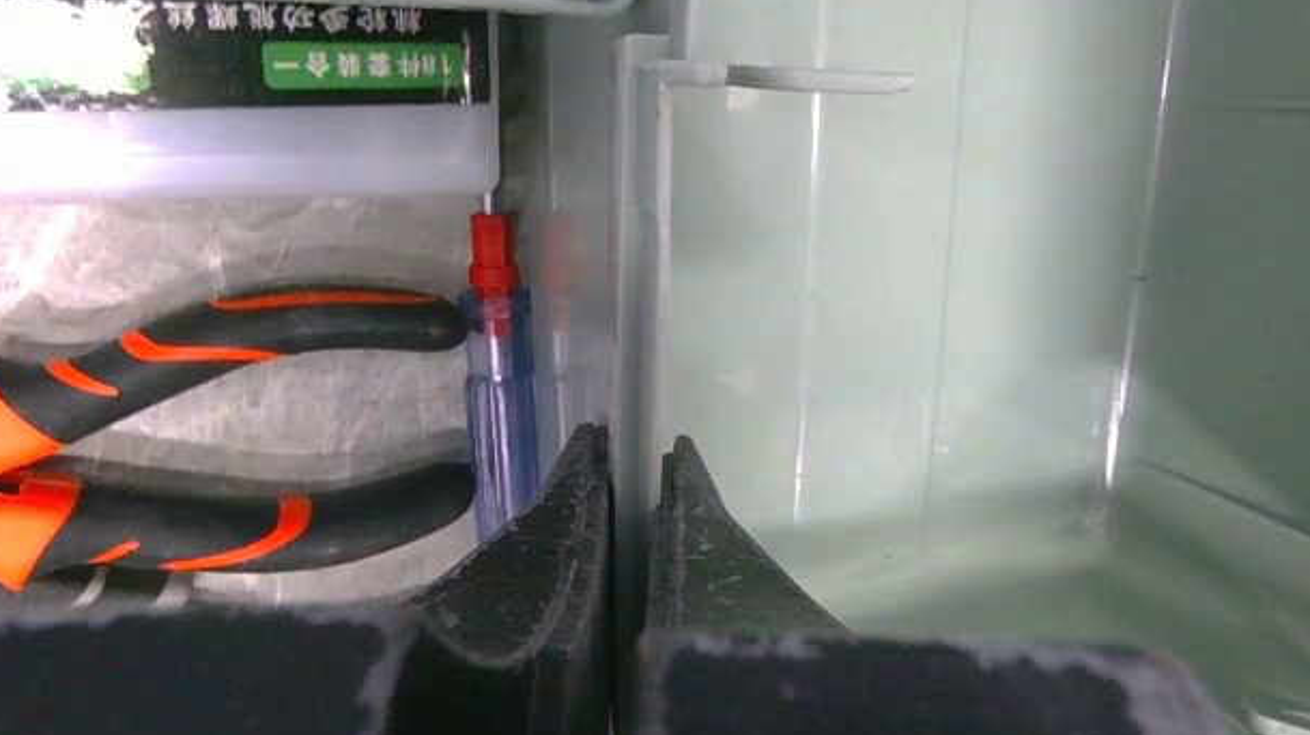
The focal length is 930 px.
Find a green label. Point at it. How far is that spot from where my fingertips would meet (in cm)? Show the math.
Where the fingertips would meet: at (649, 450), depth ≈ 14.9 cm
Green label: at (306, 65), depth ≈ 14.6 cm
Forward = object depth − fingertip depth = 14.6 − 14.9 = -0.3 cm
Right of the fingertips ≈ -5.4 cm
Down from the fingertips ≈ -6.1 cm
Straight-line distance = √(forward² + right² + down²) = √((-0.3)² + (-5.4)² + (-6.1)²) = 8.2 cm
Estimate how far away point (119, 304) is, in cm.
18.1
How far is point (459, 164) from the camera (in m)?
0.160
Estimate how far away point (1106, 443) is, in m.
0.263
